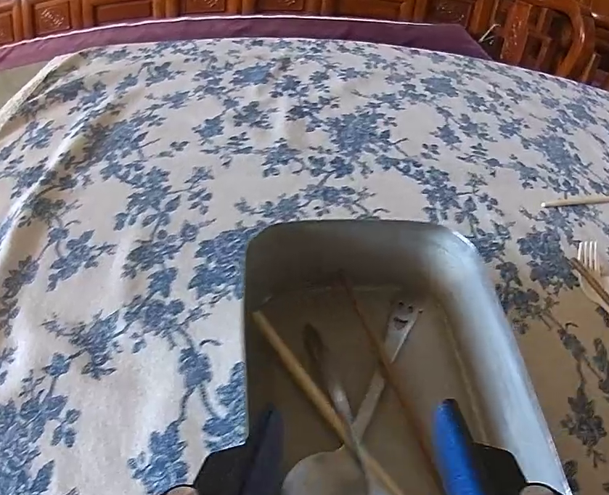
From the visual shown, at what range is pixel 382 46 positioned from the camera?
2.063 ft

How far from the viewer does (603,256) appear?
1.044ft

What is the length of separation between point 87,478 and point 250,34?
100.5 centimetres

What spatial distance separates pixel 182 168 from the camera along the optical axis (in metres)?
0.361

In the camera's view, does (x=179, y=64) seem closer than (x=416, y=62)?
Yes

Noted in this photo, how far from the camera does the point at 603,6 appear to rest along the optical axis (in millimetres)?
1090

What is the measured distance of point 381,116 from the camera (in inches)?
17.71

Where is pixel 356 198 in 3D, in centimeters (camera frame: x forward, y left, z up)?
(34.2, -4.0, 3.8)

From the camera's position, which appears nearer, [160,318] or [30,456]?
[30,456]

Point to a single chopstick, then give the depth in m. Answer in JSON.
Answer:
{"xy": [597, 199], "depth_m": 0.380}

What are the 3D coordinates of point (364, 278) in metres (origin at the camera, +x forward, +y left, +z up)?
(0.265, -0.036, -0.018)

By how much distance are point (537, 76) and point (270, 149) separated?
52.9 cm

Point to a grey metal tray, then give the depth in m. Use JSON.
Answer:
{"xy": [477, 301], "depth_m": 0.223}

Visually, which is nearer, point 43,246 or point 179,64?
point 43,246

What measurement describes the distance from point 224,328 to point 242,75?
36.2cm

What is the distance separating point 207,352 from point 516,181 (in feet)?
1.026

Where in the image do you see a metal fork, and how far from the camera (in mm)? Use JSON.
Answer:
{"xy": [398, 330], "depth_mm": 250}

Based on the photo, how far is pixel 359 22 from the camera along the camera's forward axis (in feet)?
3.551

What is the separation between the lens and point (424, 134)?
1.406 ft

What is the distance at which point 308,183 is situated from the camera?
353 millimetres
